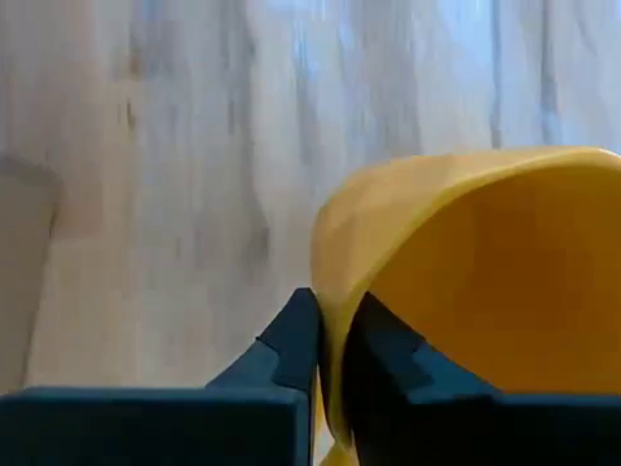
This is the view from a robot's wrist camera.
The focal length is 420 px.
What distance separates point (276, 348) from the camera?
Looking through the camera, point (276, 348) is about 0.072m away.
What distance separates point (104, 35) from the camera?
Looking through the camera, point (104, 35) is about 0.208m away.
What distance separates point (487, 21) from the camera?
Looking through the camera, point (487, 21) is about 0.237m away.
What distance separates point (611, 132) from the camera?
Looking through the camera, point (611, 132) is about 0.247m away.
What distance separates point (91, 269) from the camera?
Looking through the camera, point (91, 269) is about 0.205m away.
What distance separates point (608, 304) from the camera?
Looking through the camera, point (608, 304) is about 0.121m away.
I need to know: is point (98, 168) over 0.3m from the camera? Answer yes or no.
no
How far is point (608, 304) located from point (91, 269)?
The straight-line distance between point (608, 304) and point (91, 269) is 0.212m.
